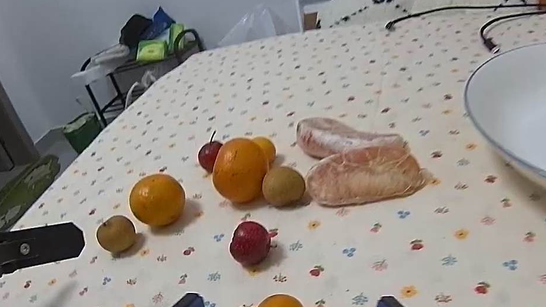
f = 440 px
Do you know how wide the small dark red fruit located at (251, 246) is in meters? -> 0.022m
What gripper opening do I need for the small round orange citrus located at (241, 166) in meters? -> 0.034m
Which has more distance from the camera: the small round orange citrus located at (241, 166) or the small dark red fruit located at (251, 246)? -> the small round orange citrus
